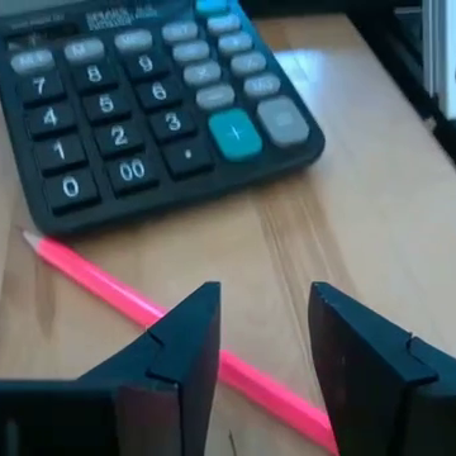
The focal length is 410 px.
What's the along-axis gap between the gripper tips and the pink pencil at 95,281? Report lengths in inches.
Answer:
1.1 inches
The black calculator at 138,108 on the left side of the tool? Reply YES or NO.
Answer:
YES
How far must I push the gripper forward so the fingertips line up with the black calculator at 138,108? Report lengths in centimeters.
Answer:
7.7 centimeters
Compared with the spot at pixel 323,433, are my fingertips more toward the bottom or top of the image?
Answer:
top
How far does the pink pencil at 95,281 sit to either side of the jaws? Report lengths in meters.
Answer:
left: 0.056 meters
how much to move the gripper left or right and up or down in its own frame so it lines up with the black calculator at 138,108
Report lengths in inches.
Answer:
left: 1.9 inches; up: 1.8 inches
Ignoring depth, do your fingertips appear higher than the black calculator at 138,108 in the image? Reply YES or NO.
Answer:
NO
